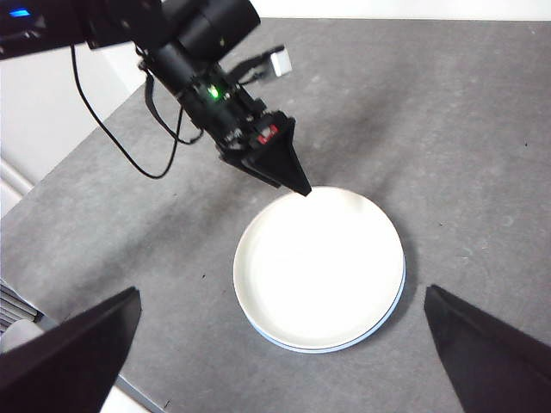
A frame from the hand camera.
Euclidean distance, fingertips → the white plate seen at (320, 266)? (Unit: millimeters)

About 356 mm.

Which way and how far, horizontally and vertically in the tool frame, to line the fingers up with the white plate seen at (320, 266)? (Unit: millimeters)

Move 47 mm to the right and 169 mm down.

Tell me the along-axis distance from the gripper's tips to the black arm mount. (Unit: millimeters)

252 mm in the pointing direction.

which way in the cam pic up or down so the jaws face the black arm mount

Up from the camera's view.

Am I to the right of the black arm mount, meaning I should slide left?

yes

